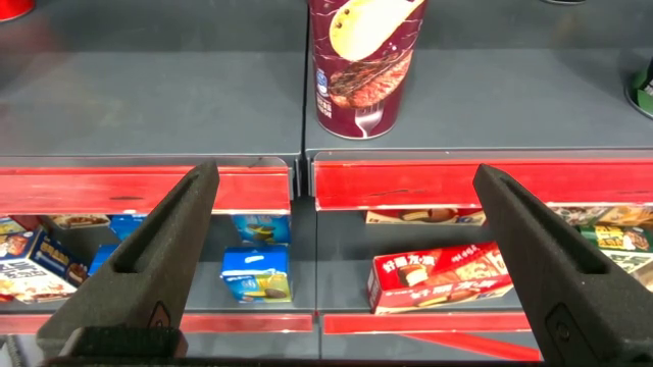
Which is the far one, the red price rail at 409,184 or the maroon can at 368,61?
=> The more distant is the red price rail.
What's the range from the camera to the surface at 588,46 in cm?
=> Approximately 32.1 centimetres.
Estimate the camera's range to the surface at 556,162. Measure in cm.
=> Looks like 24.8 centimetres.
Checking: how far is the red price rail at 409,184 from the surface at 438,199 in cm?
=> approx 2.8 centimetres
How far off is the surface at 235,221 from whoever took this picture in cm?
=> Somewhere near 60.7 centimetres.
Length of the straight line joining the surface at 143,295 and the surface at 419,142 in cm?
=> About 22.0 centimetres.
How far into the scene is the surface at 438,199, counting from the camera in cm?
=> Looks like 26.3 centimetres.
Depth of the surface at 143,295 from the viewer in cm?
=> Looks like 7.1 centimetres.
